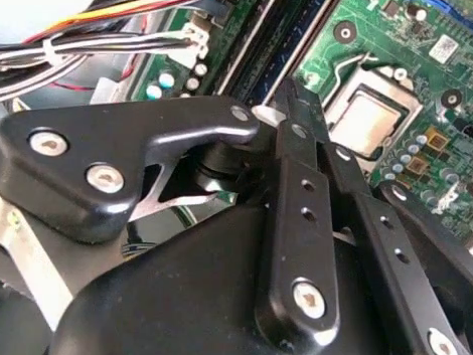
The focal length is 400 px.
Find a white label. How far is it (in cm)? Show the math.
Position in the image: (445, 47)
Edges: (435, 60), (452, 39)
Apparent size = sqrt((452 - 435)^2 + (60 - 39)^2) = 27 px
Physical size ≈ 1.4 cm
Depth = focal length * physical size / apparent size = 400 * 1.4 / 27 = 20.7 cm
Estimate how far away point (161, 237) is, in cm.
27.3
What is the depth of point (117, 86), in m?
0.22
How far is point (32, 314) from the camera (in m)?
0.24
